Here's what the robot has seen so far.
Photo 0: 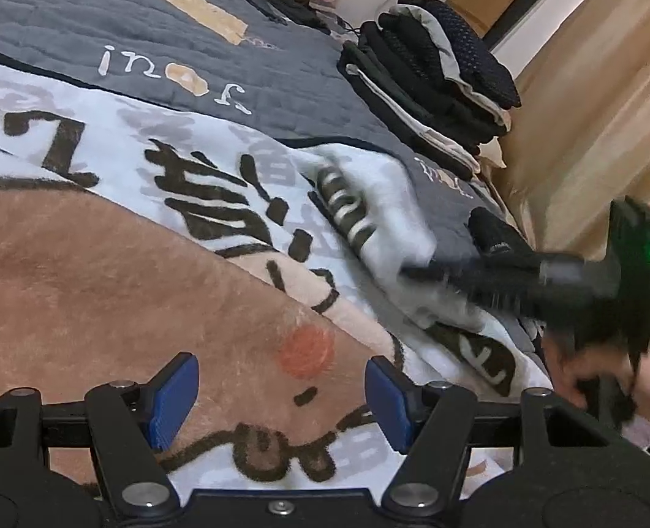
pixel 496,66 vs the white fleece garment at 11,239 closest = white fleece garment at 11,239
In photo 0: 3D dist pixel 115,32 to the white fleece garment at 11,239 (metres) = 0.40
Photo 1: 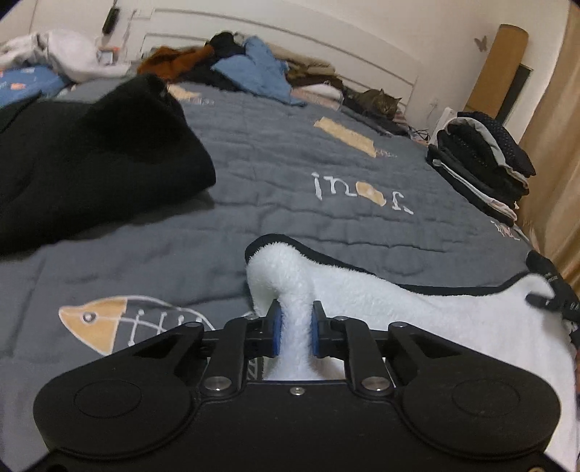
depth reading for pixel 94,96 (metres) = 0.42
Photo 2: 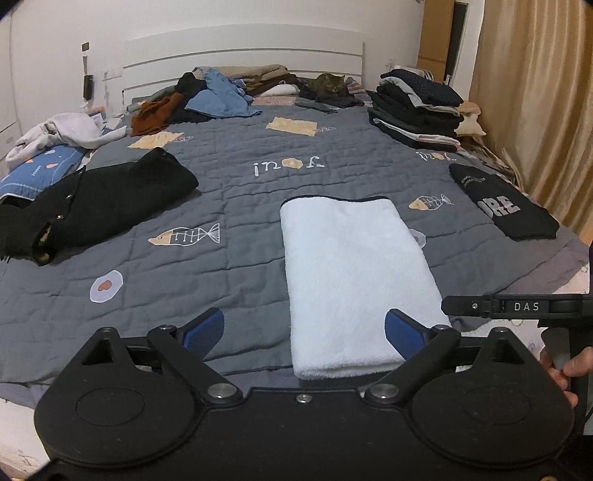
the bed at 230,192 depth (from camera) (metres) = 0.59
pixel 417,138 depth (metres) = 0.90
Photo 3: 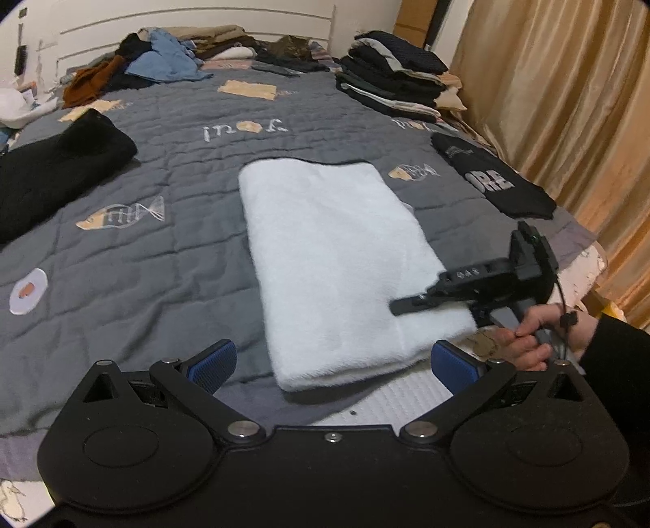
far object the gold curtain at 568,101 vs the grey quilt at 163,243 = gold curtain
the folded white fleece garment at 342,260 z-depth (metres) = 0.31
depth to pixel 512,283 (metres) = 0.26
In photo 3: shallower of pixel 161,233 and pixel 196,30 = pixel 161,233
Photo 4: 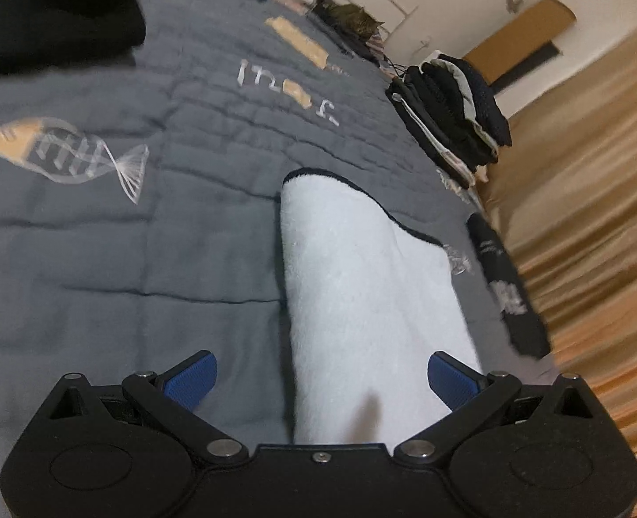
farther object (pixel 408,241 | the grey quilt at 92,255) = pixel 408,241
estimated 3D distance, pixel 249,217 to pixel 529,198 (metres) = 1.58
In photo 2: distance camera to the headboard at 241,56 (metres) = 1.45
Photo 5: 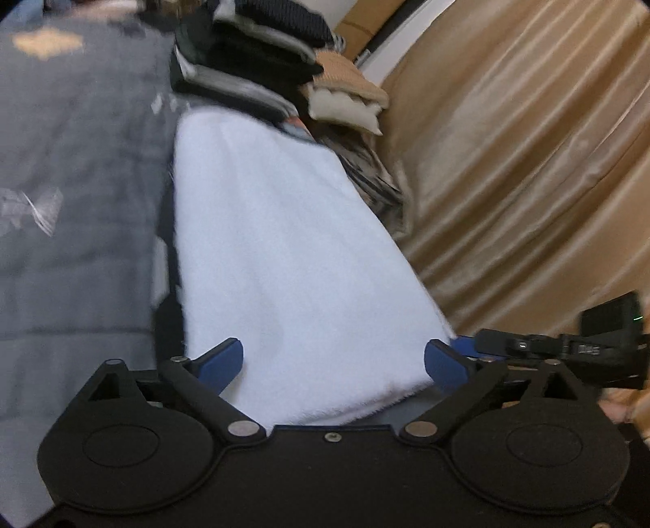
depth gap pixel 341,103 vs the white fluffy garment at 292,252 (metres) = 0.87
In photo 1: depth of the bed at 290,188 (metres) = 0.35
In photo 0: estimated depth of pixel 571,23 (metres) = 1.47
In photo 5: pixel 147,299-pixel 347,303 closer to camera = pixel 147,299
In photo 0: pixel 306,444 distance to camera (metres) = 0.24
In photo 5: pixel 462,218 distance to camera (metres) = 0.95
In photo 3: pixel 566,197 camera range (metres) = 1.14
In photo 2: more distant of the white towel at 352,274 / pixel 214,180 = pixel 214,180
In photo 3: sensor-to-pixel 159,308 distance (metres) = 0.27
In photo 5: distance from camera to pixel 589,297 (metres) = 0.63
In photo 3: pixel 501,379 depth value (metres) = 0.08
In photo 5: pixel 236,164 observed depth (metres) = 0.24
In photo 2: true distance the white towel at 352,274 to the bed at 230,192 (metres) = 0.36
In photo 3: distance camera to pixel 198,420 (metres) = 0.06
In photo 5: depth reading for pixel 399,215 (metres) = 1.17
